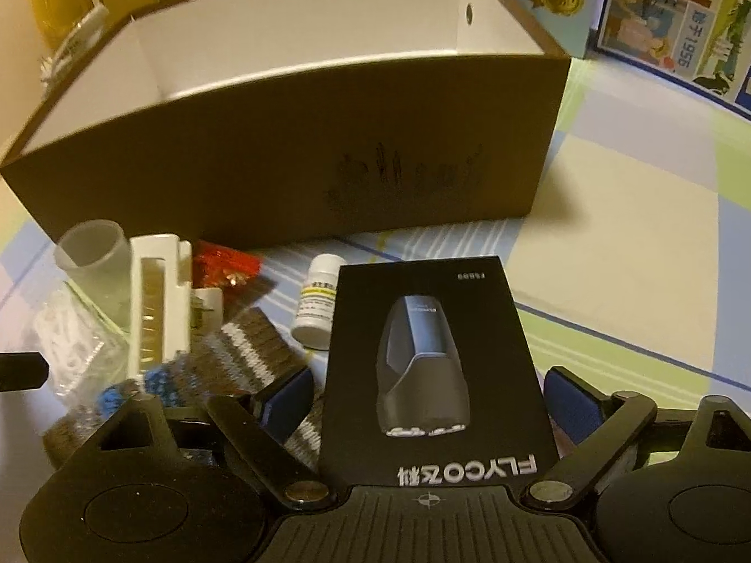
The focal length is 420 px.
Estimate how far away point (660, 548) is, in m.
0.040
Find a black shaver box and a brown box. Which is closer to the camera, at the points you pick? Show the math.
Black shaver box: pixel (434, 397), depth ≈ 14.0 cm
Brown box: pixel (304, 99), depth ≈ 17.2 cm
Depths: 14.0 < 17.2
Answer: black shaver box
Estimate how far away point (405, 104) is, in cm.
18.3
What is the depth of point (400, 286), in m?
0.185
